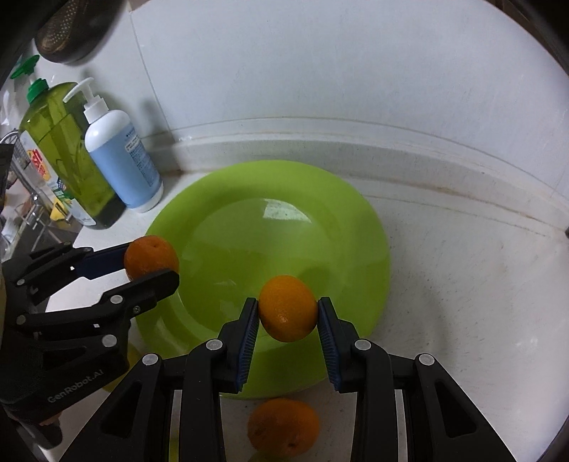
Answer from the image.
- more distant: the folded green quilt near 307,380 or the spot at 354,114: Not in this picture.
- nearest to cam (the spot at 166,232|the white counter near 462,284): white counter near 462,284
